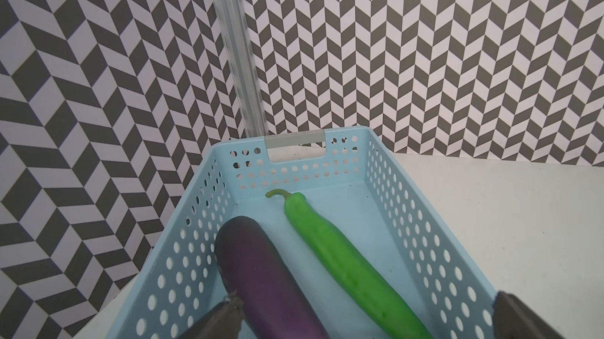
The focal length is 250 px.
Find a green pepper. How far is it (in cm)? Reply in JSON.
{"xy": [344, 266], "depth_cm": 23.4}
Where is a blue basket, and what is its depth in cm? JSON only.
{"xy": [402, 228], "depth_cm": 26.2}
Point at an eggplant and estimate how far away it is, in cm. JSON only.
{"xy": [271, 281], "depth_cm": 20.2}
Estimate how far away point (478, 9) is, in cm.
35.6
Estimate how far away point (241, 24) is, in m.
0.424
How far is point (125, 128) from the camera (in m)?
0.288
